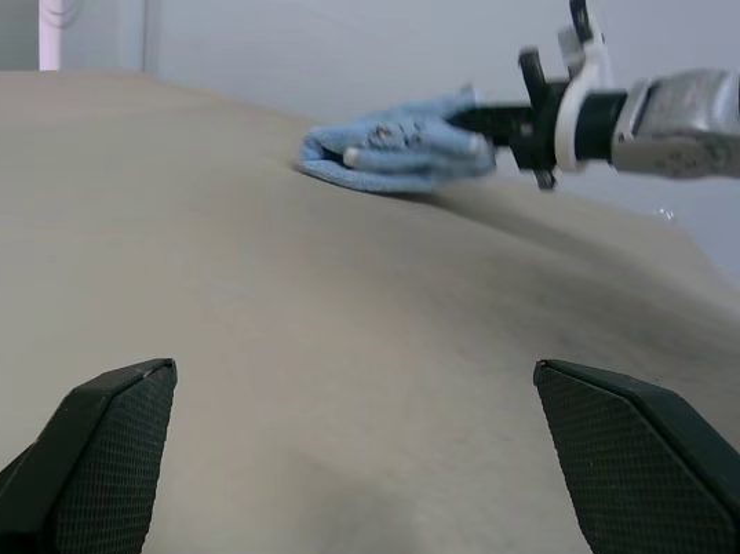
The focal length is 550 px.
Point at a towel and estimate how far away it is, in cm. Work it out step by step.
Pixel: (404, 148)
Opposite edges: (312, 175), (469, 133)
Apparent size = sqrt((469 - 312)^2 + (175 - 133)^2) = 163 px
True size: about 13.3 cm
Depth = focal length * true size / apparent size = 550 * 13.3 / 163 = 44.9 cm
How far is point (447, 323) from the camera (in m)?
0.277
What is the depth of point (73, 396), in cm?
7.6
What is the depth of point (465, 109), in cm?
43.7
